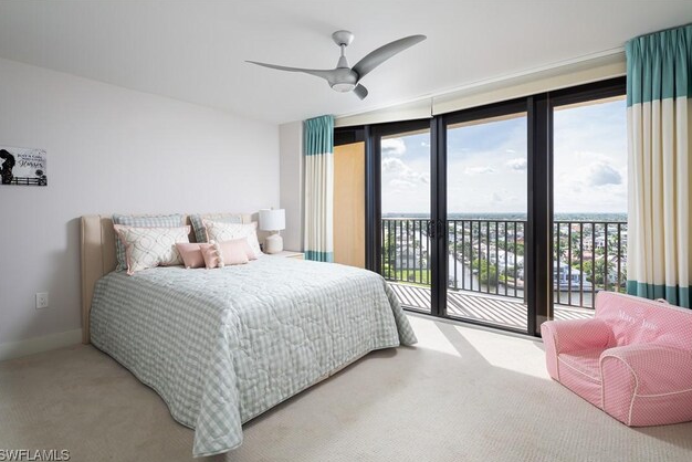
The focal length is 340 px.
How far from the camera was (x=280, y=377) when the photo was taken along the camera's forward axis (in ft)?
6.54

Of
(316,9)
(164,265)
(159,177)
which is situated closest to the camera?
(316,9)

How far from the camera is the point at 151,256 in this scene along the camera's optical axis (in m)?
2.94

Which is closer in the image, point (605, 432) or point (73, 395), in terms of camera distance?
point (605, 432)

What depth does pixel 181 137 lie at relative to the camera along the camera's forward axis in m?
3.73

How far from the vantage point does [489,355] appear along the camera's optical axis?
2.77 meters

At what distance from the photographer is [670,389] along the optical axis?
5.86ft

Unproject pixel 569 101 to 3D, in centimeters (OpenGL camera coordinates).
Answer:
(197, 114, -297)

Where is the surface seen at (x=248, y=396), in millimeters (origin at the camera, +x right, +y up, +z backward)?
(-526, -891, -1822)

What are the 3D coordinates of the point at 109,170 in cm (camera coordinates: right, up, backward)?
(-223, 57, -321)

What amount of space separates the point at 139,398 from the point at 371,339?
162 cm

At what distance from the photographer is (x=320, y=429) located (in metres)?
1.82

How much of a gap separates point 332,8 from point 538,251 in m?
2.65

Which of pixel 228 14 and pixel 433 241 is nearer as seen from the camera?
pixel 228 14

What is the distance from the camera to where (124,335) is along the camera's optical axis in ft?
8.27

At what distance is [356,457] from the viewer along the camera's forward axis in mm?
1600

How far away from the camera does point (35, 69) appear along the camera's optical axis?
280cm

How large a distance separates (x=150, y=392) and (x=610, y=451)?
2.59 metres

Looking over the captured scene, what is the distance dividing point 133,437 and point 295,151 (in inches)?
144

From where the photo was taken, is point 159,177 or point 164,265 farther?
point 159,177

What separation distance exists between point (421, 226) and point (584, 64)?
8.69ft

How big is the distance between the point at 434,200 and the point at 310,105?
1.81 meters

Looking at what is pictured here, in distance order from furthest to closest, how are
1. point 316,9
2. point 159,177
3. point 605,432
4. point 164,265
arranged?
1. point 159,177
2. point 164,265
3. point 316,9
4. point 605,432
